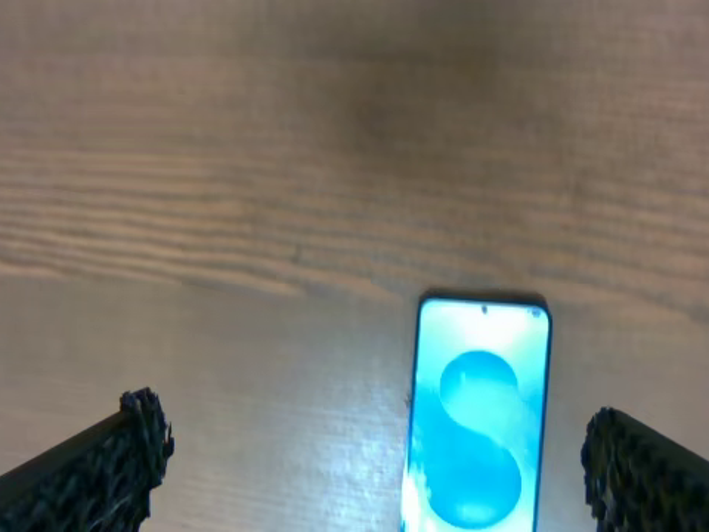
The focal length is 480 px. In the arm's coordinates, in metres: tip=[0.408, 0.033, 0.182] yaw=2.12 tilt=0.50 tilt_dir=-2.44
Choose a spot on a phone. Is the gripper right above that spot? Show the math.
Phone: pixel (483, 331)
Where the gripper would land: (398, 336)
Error right in the image ≈ 0.049 m
Error up in the image ≈ 0.005 m
Image right, in the arm's axes = (cos(yaw), sin(yaw)) = (cos(2.12), sin(2.12)) = (-0.522, 0.853)
Image up, in the arm's axes = (-sin(yaw), cos(yaw)) = (-0.853, -0.522)
Move = error right * image right + error up * image up = 0.049 * (-0.522, 0.853) + 0.005 * (-0.853, -0.522) = (-0.030, 0.039) m
Target = tip + move = (0.408, 0.033) + (-0.030, 0.039) = (0.378, 0.072) m
Length of the move = sqrt((-0.030)^2 + 0.039^2) = 0.049 m
Lined up (within 0.02 m)? 0.049 >= 0.02, so no
